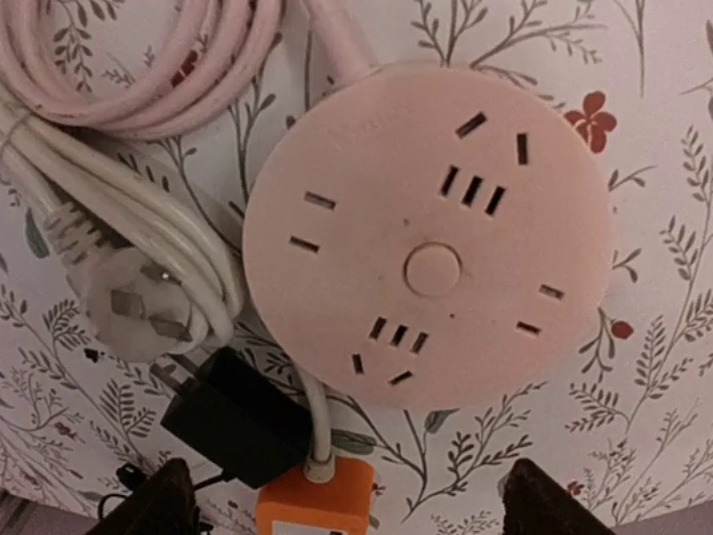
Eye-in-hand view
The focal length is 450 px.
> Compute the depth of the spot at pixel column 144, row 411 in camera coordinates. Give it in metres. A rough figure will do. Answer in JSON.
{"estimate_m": 0.20}
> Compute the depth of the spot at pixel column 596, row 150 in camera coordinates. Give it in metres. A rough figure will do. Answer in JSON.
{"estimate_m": 0.12}
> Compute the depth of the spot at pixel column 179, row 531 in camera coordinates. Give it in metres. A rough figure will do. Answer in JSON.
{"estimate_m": 0.08}
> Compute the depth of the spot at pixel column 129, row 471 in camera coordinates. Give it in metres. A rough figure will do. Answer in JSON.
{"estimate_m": 0.21}
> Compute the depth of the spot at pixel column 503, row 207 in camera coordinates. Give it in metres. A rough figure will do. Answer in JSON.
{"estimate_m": 0.11}
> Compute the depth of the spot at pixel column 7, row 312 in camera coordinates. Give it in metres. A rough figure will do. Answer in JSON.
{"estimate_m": 0.18}
